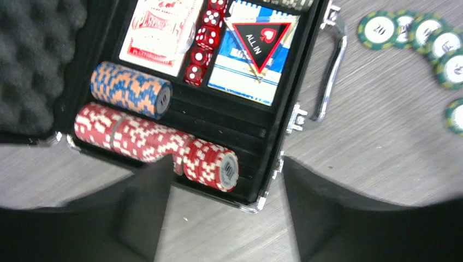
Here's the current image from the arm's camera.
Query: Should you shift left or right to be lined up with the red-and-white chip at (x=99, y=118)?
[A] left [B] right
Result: A
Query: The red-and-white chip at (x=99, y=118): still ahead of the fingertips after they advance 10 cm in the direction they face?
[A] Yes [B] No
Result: B
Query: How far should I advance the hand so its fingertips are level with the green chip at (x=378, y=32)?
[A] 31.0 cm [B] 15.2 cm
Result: B
